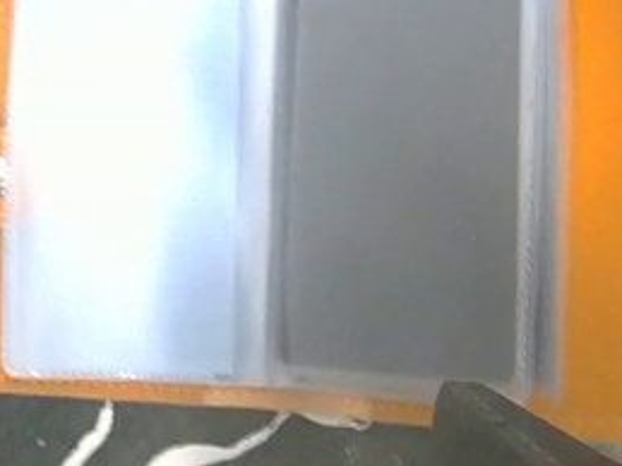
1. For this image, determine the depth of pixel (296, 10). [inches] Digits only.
8.4
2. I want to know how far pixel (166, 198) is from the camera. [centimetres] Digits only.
21.8
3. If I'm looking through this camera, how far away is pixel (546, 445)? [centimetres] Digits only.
11.4
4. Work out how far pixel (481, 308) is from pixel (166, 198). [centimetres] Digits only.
7.1
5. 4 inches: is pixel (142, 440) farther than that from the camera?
yes
